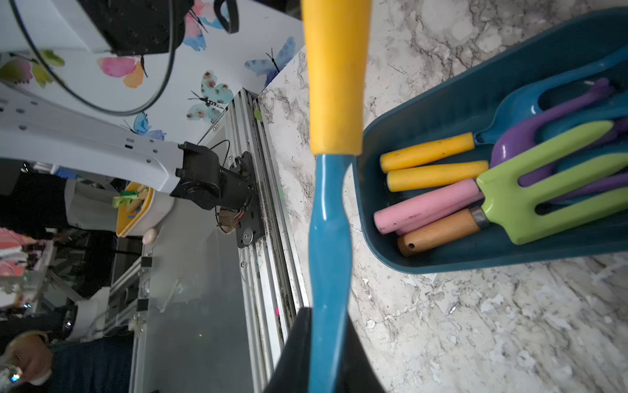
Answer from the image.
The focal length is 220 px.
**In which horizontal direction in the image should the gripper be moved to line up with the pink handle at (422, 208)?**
right

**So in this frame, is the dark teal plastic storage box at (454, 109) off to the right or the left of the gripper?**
right

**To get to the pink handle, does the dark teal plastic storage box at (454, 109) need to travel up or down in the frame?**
down

